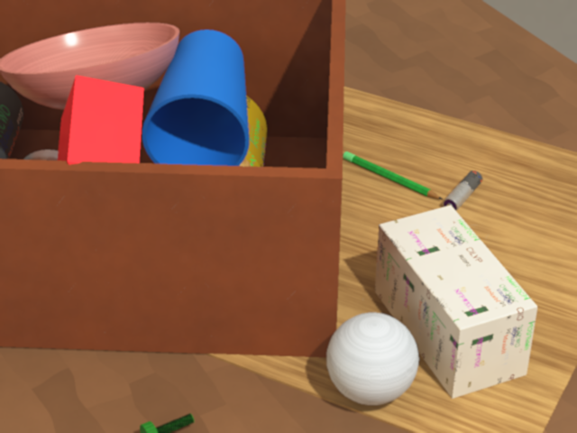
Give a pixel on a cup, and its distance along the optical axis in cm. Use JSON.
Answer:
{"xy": [200, 119], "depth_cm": 109.8}

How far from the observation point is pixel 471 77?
1.34 m

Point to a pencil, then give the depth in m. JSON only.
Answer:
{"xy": [389, 175], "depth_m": 1.191}

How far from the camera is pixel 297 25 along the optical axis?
117.0cm

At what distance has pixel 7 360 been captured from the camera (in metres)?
1.02

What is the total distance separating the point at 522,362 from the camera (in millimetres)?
991

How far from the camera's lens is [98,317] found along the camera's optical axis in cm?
100.1

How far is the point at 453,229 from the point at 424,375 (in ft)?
0.38

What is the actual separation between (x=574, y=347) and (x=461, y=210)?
0.608ft

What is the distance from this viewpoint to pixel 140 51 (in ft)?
3.72

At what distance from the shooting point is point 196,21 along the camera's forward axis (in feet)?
3.84

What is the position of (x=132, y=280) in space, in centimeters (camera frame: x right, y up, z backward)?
(-11.4, -4.7, -97.7)

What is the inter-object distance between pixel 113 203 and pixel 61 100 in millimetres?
141

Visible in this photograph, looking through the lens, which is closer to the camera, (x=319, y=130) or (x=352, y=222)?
(x=352, y=222)

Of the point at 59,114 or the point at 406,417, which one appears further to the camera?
the point at 59,114

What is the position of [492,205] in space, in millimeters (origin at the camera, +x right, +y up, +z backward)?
(179, 10, -1168)

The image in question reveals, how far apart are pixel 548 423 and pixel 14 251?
407mm

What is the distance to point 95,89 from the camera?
95.9 cm

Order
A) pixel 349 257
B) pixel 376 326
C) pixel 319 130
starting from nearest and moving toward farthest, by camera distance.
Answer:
pixel 376 326 → pixel 349 257 → pixel 319 130
